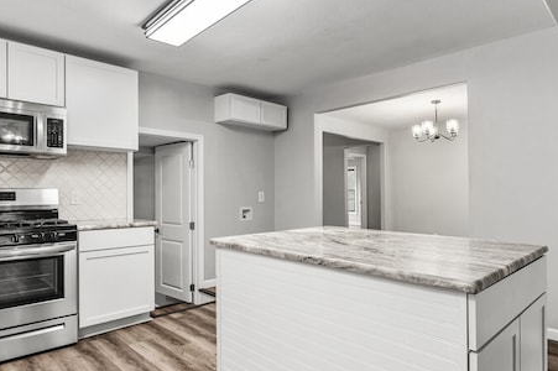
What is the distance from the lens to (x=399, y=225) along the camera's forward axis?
7.49 meters

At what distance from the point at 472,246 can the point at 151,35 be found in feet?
8.63

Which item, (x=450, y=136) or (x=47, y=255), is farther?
(x=450, y=136)

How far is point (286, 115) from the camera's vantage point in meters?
5.15

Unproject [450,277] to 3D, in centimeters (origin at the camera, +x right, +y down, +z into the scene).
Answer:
(50, 27, 109)

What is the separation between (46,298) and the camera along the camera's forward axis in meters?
2.96

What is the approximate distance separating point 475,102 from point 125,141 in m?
3.22

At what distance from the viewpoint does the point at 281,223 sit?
5.23 metres

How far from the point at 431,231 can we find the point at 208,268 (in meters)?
4.54

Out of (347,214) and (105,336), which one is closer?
(105,336)

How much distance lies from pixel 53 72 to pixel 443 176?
618 centimetres

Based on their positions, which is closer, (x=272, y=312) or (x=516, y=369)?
(x=516, y=369)

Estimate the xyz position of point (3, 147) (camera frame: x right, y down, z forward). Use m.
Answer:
(-2.05, -0.28, 2.91)

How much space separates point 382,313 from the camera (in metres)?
1.26

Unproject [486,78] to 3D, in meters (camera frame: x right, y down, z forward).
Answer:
(1.82, -0.93, 3.37)

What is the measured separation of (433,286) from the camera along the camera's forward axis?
3.68ft

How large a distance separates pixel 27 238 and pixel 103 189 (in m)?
1.03

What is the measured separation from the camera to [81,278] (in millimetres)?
3153

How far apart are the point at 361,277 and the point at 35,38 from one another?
3365 millimetres

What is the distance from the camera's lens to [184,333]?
333cm

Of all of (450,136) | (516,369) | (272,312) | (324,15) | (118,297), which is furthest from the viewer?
(450,136)

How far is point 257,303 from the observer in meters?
1.77

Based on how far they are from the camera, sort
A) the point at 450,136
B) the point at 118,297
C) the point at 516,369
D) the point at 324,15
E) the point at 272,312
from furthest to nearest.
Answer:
the point at 450,136
the point at 118,297
the point at 324,15
the point at 272,312
the point at 516,369
